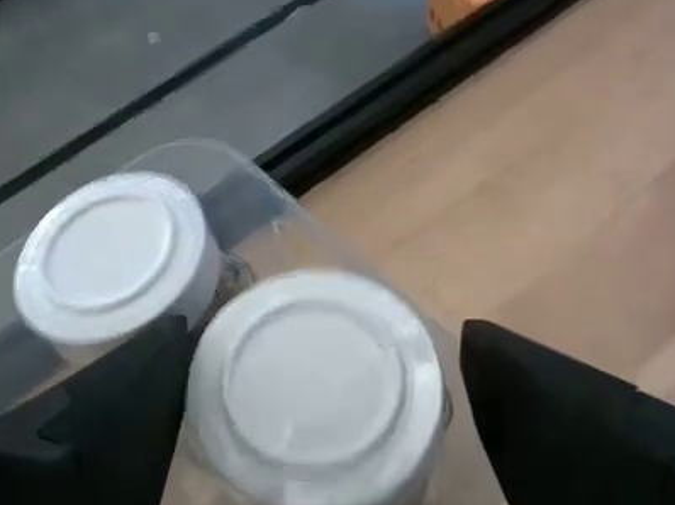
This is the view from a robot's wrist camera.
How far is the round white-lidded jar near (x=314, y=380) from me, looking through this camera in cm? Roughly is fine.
Its depth is about 9 centimeters.

